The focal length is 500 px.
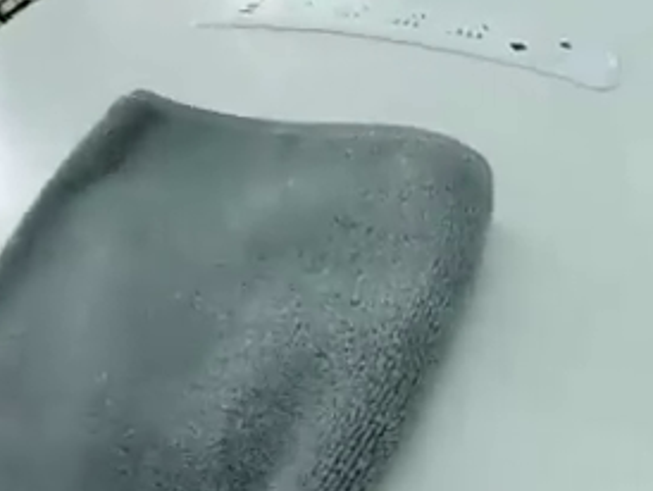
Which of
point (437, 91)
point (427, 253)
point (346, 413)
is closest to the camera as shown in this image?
point (346, 413)

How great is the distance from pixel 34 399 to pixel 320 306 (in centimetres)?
10.0

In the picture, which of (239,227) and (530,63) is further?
(530,63)

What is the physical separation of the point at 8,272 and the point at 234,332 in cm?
11.2

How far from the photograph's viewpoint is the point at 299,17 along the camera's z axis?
1.098 feet

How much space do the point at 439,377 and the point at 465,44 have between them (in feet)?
0.71

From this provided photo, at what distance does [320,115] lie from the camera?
0.25 meters

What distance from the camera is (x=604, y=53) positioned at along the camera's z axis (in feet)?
0.87

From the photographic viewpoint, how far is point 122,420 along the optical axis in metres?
0.13

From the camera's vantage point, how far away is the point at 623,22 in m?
0.30

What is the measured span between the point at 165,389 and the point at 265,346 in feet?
0.10

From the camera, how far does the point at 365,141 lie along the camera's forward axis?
182 millimetres

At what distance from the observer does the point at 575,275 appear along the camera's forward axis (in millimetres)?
165

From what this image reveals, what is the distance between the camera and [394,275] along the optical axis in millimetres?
143

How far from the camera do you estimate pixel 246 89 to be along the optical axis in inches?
10.87

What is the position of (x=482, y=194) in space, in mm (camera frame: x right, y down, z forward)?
(51, -18, 160)

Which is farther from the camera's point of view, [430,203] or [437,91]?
[437,91]

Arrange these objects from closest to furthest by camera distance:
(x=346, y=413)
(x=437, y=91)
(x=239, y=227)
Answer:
(x=346, y=413) → (x=239, y=227) → (x=437, y=91)

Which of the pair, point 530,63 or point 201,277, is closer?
point 201,277

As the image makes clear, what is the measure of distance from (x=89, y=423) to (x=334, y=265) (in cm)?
8.9

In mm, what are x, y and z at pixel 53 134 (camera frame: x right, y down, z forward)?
(-174, -81, 294)

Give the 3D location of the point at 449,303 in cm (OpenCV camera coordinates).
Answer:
(3.4, 1.5, 13.8)
